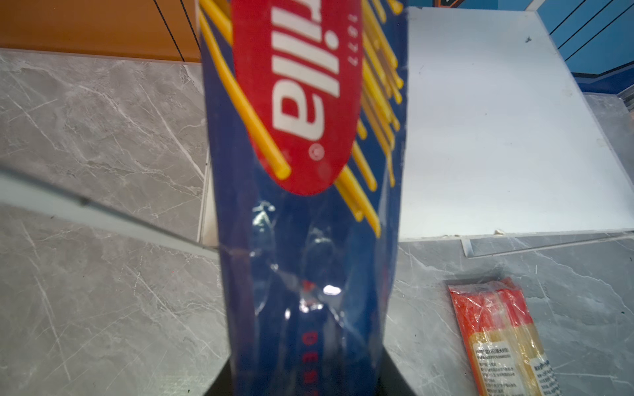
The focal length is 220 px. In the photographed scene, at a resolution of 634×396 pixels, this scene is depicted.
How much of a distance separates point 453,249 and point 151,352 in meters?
0.382

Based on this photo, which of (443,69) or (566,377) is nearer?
(443,69)

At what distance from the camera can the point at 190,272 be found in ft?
0.884

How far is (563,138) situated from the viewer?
16.5cm

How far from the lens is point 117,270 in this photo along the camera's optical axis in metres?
0.265

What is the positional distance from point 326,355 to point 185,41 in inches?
18.47

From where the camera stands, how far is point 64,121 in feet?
1.062

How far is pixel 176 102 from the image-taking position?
13.65 inches

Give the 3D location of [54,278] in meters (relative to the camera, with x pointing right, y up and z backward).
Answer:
(-0.296, -0.092, -0.258)

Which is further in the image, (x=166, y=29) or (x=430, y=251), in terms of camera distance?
(x=166, y=29)

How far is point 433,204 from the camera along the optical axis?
14.1 centimetres

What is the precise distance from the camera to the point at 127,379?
232mm

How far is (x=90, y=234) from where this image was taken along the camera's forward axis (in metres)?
0.276

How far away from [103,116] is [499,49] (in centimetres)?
49.1

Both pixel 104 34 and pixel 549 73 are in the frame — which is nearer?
pixel 549 73

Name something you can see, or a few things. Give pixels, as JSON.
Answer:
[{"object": "dark blue Barilla pack", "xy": [309, 137]}]

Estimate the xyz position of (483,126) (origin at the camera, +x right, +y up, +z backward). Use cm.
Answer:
(12.9, 4.7, -16.4)

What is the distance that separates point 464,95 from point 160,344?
370mm
